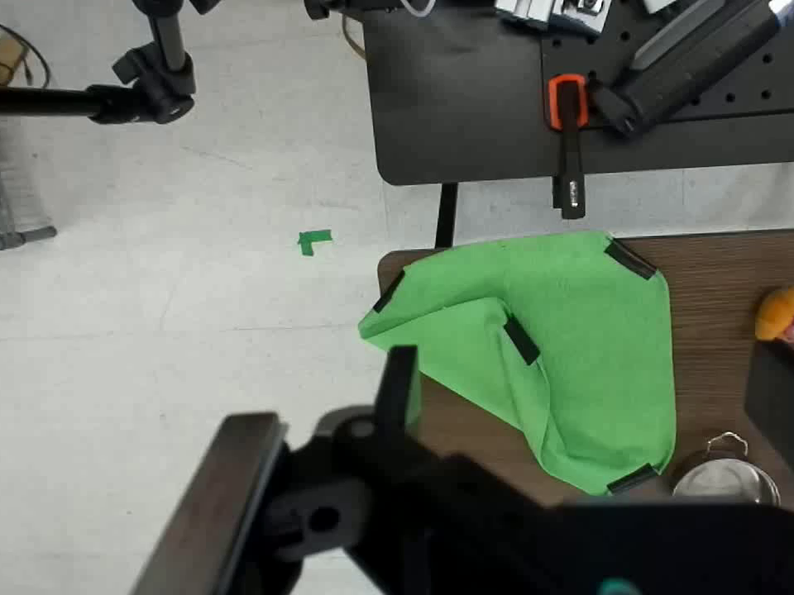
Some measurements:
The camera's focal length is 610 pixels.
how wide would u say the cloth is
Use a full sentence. The cloth has a width of 27.5 cm.
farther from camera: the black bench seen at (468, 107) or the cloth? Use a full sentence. Of the black bench and the cloth, the one farther from the camera is the cloth.
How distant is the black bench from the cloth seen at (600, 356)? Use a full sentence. The estimated distance from the black bench to the cloth is 25.4 cm.
